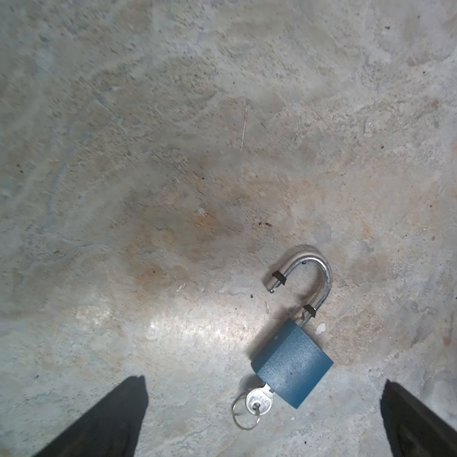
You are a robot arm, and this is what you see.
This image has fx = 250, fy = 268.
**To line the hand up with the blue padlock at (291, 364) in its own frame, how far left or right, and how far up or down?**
Shift 1.9 cm to the right and 4.9 cm down.

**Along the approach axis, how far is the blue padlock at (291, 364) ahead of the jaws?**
5.2 cm ahead.

